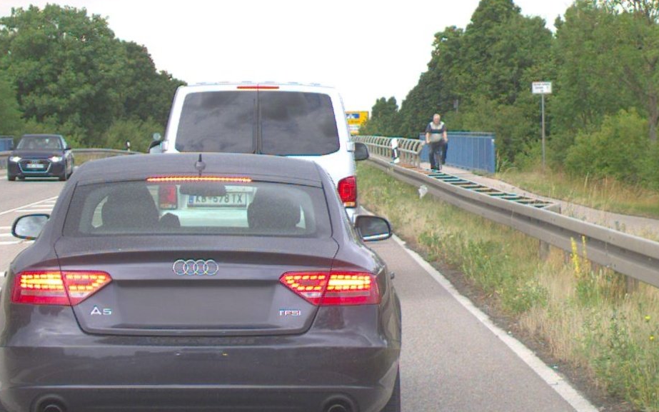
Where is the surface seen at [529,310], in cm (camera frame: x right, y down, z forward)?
(162, 84, 1978)

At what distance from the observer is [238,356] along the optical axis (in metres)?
10.1

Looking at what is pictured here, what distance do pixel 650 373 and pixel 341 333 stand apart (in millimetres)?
3019

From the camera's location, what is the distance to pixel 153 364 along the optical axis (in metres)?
10.0

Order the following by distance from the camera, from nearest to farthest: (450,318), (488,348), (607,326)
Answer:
(607,326) → (488,348) → (450,318)

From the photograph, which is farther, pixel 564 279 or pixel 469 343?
pixel 564 279

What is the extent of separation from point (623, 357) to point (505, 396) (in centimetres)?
95

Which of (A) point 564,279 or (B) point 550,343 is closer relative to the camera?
(B) point 550,343

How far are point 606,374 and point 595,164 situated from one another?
46116 mm

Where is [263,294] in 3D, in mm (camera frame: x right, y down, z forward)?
(-276, 364, 10159)

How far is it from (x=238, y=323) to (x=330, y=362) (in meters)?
0.42

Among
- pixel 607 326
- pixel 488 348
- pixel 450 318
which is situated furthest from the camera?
pixel 450 318

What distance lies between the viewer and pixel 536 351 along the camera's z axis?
1698 centimetres

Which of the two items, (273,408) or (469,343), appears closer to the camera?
(273,408)

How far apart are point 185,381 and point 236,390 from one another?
8.5 inches

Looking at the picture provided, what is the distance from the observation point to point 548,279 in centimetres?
2125

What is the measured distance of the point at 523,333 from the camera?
727 inches

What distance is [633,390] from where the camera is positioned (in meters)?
13.5

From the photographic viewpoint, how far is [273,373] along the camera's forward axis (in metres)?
10.0

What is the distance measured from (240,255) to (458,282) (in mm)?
14592

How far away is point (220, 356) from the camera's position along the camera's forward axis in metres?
10.1

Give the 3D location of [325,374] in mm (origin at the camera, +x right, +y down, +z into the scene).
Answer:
(-18, 688, 10077)

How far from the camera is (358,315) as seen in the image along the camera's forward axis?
10341mm
